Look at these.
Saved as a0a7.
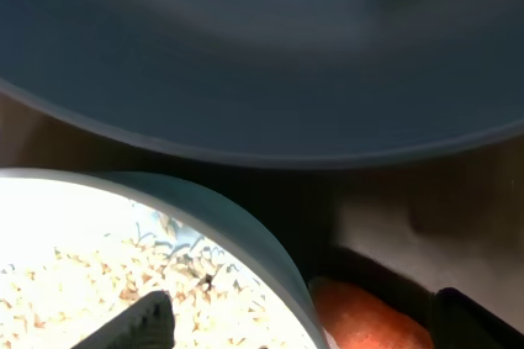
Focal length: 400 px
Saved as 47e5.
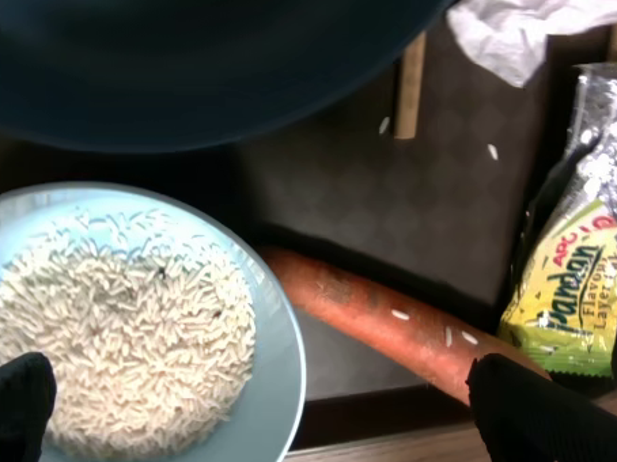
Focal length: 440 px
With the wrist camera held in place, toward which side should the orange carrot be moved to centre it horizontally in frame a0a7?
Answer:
left
